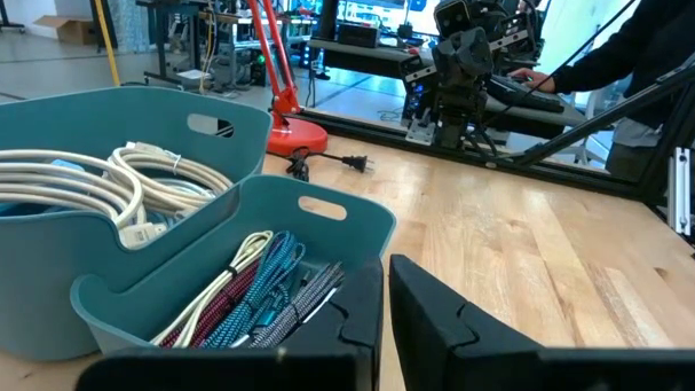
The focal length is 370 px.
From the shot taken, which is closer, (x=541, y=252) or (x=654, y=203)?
(x=541, y=252)

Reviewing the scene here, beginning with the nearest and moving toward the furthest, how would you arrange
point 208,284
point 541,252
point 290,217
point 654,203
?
point 208,284
point 290,217
point 541,252
point 654,203

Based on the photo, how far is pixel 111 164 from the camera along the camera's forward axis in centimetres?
30.9

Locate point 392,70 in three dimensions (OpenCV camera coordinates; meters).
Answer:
(0.129, -0.361, 1.079)

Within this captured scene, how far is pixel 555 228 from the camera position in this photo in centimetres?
50.2

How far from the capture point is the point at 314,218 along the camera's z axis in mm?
348

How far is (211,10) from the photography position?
3.627 meters

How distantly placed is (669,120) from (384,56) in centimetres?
67.5

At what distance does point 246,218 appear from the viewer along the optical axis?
342mm

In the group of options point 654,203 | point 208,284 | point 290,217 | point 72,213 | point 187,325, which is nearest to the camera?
point 72,213

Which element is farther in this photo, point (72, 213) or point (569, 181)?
point (569, 181)

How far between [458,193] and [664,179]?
40.3 cm

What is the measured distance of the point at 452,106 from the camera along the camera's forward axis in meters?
0.697

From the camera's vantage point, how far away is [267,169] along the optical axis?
0.551m

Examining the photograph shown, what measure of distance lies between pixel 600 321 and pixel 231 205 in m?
0.358

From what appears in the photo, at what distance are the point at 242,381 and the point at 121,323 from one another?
0.231 m

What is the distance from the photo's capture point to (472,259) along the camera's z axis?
406 millimetres

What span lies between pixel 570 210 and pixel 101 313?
0.608 meters

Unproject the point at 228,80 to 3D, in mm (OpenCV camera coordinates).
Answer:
(-1268, -1217, 3958)

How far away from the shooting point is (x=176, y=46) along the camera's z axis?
152.96 inches

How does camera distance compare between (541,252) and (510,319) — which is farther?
(541,252)

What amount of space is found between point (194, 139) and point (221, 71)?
12.741ft

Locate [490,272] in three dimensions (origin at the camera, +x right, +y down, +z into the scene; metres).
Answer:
(0.152, 0.082, 0.391)
